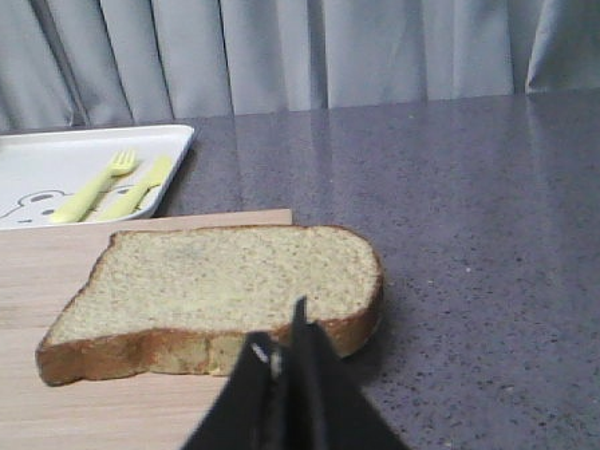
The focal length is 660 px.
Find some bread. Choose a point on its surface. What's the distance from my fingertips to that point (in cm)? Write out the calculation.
Where the fingertips would meet: pixel (291, 379), depth ≈ 11.7 cm
Bread: pixel (169, 302), depth ≈ 29.0 cm
Ahead = object depth − fingertip depth = 29.0 − 11.7 = 17.3 cm
Right of the fingertips ≈ -4.9 cm
Down from the fingertips ≈ 1.3 cm
Distance = √(ahead² + right² + down²) = √(17.3² + (-4.9)² + 1.3²) = 18.0 cm
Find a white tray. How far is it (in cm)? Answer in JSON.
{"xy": [18, 177], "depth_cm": 59.4}
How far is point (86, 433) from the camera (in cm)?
24.1
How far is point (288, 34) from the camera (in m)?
0.755
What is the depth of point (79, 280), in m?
0.359
